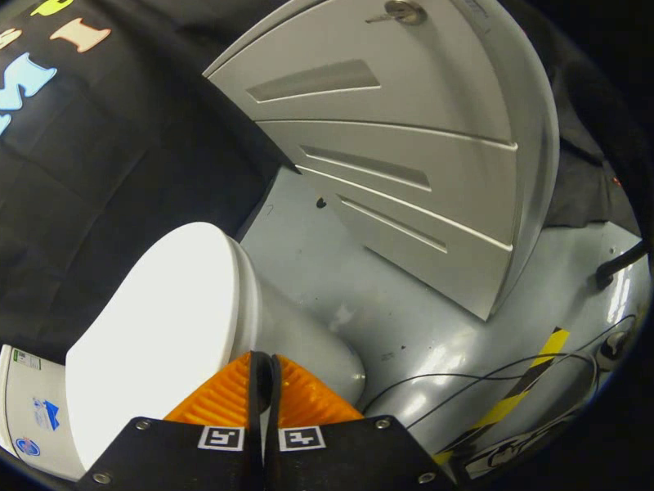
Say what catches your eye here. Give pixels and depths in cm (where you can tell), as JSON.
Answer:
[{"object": "black cloth wall", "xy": [82, 185], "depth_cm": 58.0}, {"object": "grey floor", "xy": [393, 308], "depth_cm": 51.0}, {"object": "toilet", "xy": [303, 340]}, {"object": "white tank", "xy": [25, 414]}, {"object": "grey metal cabinet", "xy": [393, 136], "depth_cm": 18.3}, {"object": "yellow-and-black tape strip", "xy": [524, 385]}]

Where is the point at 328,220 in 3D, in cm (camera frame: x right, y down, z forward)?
(0.5, -7.7, 72.7)

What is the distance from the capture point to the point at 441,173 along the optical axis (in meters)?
0.18

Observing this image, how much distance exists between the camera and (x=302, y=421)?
0.258 feet

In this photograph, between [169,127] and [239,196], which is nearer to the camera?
[169,127]

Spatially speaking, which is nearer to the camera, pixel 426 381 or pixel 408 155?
pixel 408 155

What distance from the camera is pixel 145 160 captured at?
720 mm

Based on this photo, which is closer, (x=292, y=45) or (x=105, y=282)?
(x=292, y=45)

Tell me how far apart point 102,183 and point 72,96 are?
0.43 m

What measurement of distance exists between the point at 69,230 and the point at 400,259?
0.97m

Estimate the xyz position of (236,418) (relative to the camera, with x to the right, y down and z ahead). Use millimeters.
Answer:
(-29, 74, 75)

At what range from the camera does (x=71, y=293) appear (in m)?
0.61

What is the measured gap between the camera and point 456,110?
11.5 centimetres

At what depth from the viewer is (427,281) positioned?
0.43 meters

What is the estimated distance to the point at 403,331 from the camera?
0.47 metres

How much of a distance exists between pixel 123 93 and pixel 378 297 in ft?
3.55

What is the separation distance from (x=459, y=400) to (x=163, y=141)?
1.16 m

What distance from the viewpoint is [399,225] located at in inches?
13.56
